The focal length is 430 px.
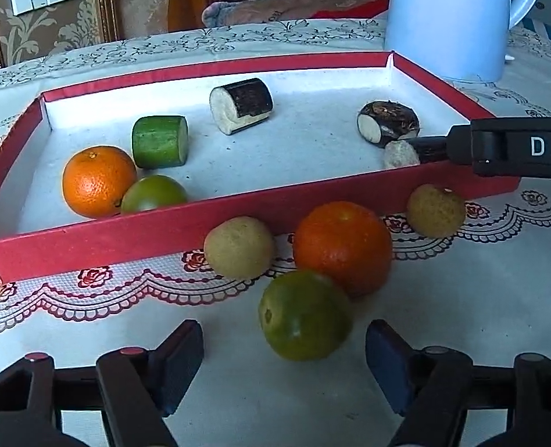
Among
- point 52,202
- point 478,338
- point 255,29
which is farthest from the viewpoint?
point 255,29

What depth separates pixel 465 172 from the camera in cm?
22.7

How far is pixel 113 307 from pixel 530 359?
0.165m

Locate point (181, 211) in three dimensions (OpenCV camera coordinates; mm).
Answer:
(-41, -5, 188)

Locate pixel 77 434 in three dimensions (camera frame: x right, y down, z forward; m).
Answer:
(-0.070, 0.074, 0.129)

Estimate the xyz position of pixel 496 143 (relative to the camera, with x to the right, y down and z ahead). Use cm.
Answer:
(7.5, -2.8, 13.4)

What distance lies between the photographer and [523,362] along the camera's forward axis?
8.6 centimetres

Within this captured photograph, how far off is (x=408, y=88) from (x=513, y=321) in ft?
0.823

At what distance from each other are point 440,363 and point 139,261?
15.8cm

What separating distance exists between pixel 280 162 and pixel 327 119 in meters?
0.075

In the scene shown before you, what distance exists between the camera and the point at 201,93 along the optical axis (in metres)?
0.348

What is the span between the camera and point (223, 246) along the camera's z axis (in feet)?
0.603

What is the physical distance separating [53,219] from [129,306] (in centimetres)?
9.0

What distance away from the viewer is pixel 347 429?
0.138 metres

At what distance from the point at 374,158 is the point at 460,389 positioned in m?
0.218

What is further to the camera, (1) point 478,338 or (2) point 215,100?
(2) point 215,100

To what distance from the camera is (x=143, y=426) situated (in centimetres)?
6.8

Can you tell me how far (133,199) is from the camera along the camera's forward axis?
0.199 metres

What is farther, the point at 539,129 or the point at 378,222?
the point at 378,222

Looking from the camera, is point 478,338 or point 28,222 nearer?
point 478,338

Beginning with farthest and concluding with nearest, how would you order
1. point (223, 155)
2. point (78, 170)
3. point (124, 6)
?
point (124, 6), point (223, 155), point (78, 170)

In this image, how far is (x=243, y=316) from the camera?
0.595ft

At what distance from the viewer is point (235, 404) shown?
147 millimetres
